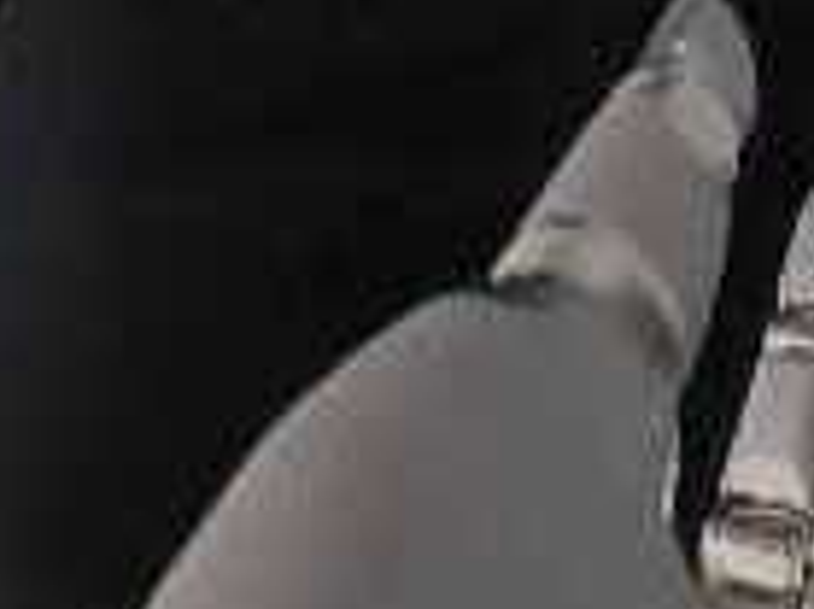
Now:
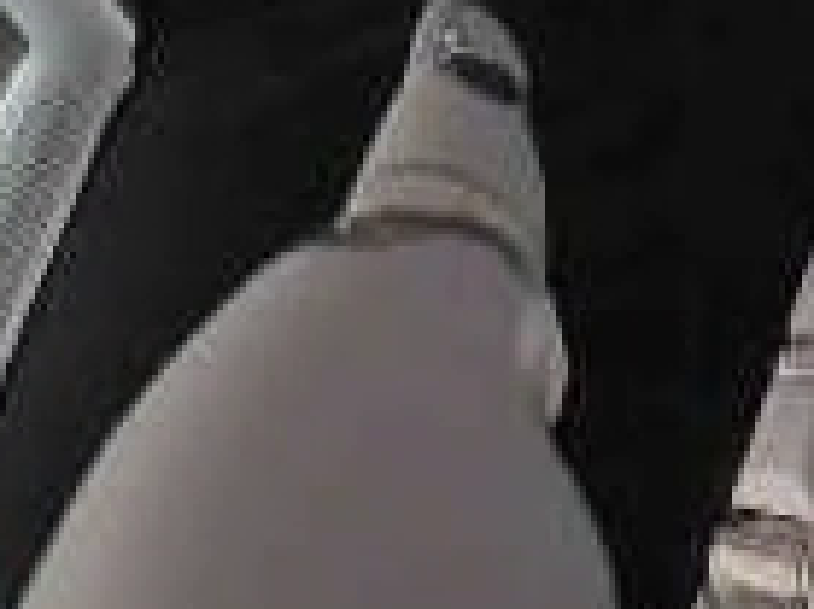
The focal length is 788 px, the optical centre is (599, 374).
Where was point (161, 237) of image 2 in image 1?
[50, 110]
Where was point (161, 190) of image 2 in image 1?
[45, 63]
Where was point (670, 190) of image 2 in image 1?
out of view
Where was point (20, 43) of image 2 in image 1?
out of view
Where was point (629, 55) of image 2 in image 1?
out of view
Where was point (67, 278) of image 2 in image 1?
out of view
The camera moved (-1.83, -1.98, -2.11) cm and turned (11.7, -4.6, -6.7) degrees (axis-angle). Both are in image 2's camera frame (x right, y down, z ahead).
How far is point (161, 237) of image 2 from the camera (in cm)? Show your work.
Same point in image 1: (50, 110)
Lens distortion: too large to triangulate
Depth by eye ≈ 118.5 cm
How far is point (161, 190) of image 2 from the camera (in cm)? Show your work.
Same point in image 1: (45, 63)
Lens distortion: too large to triangulate
Depth by eye ≈ 125.2 cm
